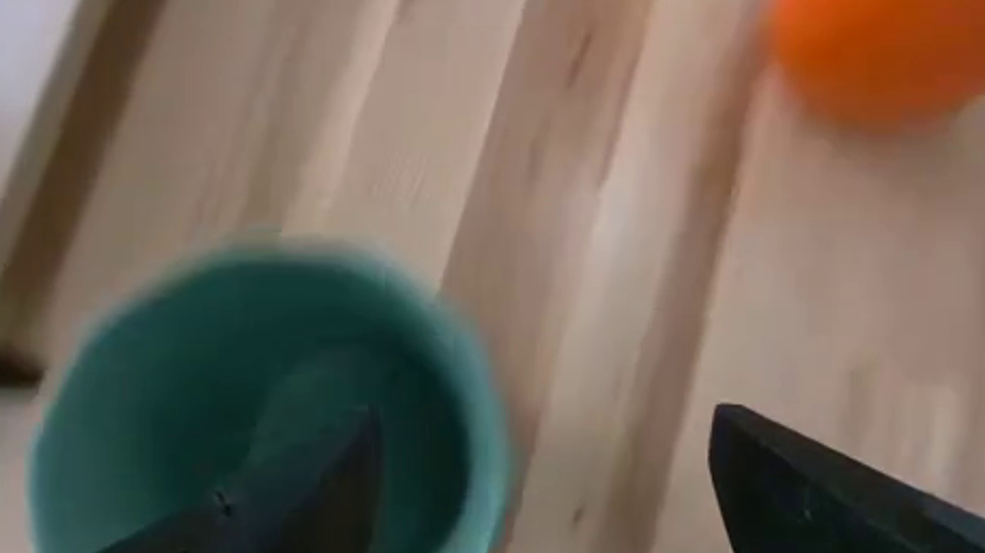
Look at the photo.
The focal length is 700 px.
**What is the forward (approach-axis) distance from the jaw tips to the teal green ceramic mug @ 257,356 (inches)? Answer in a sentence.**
That'd be 2.8 inches.

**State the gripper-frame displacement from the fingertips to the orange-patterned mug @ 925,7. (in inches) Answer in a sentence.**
I'd say 3.8 inches to the right, 2.7 inches up and 3.5 inches forward.

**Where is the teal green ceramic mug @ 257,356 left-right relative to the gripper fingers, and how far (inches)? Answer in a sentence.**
That's 2.8 inches to the left.

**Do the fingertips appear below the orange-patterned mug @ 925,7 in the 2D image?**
Yes.

